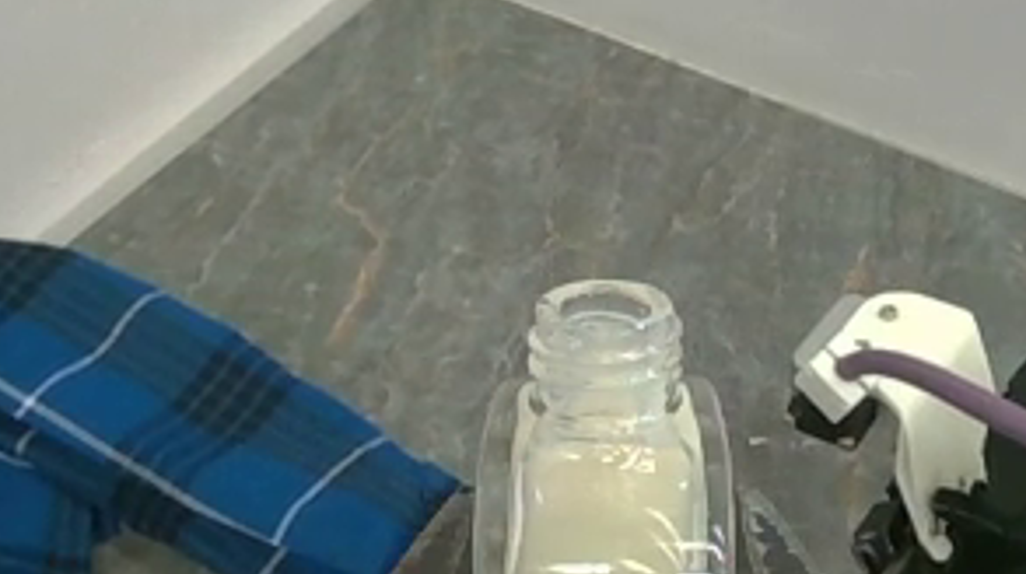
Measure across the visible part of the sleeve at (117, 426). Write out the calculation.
Actual size ≈ 9.6 cm
Opposite edges: (74, 496), (192, 310)
Size in the image = √((192 − 74)² + (496 − 310)²) = 220 px
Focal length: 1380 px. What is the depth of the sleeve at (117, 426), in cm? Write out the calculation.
Depth = focal length × actual size ÷ size in the image = 1380 × 9.6 ÷ 220 = 60.2 cm
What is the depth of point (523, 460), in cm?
10.9
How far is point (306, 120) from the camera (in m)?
0.810
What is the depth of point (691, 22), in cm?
87.7
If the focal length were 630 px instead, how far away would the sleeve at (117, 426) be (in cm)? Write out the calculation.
Depth = focal length × actual size ÷ size in the image = 630 × 9.6 ÷ 220 = 27.5 cm
